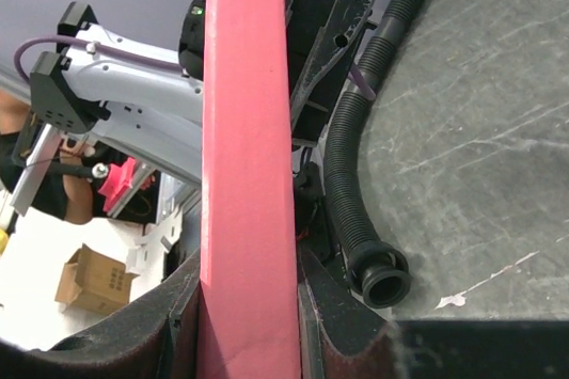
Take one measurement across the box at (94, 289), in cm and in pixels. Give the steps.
Actual size ≈ 33.1 cm
Edge pixels: (88, 310), (105, 256)
Apparent size = √((105 − 88)² + (310 − 256)²) = 57 px
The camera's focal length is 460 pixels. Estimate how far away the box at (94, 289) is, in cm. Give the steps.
Distance = focal length × actual size ÷ apparent size = 460 × 33.1 ÷ 57 = 267.1 cm
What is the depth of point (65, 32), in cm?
46.0
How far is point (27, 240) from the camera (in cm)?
292.3
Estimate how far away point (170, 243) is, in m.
1.044
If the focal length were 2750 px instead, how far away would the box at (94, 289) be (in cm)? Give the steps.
Distance = focal length × actual size ÷ apparent size = 2750 × 33.1 ÷ 57 = 1596.9 cm
